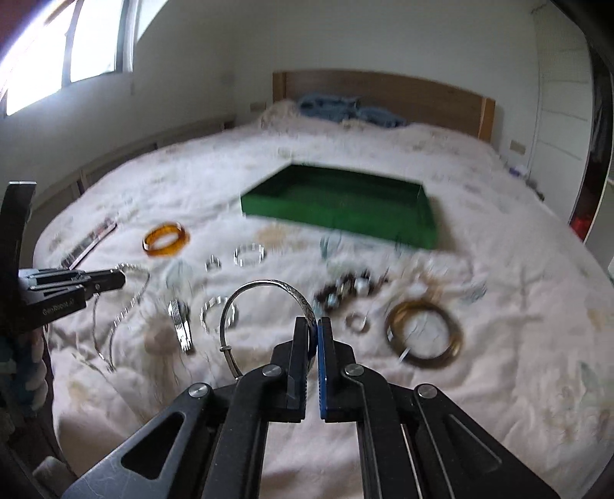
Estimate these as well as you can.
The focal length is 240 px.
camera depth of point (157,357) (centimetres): 17.3
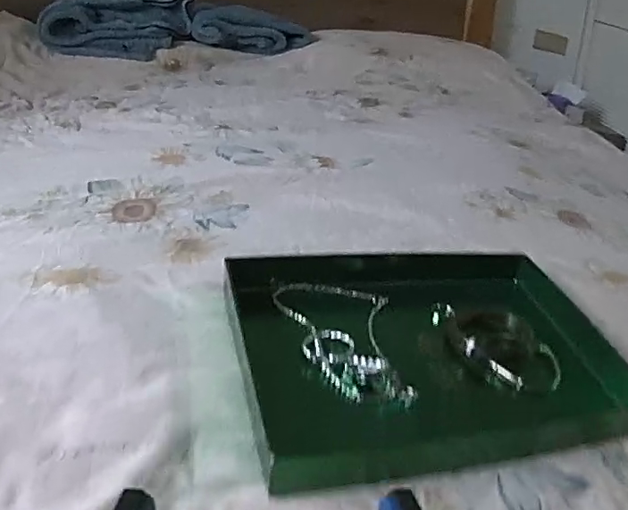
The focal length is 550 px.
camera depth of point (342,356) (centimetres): 38.8
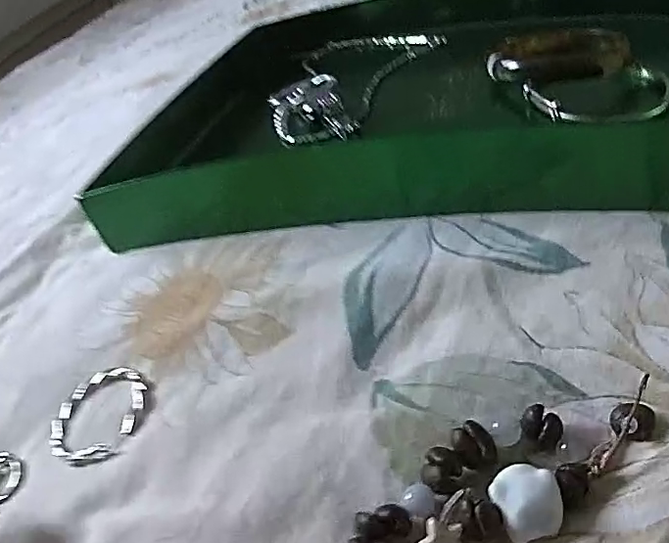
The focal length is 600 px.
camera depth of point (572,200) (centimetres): 19.1
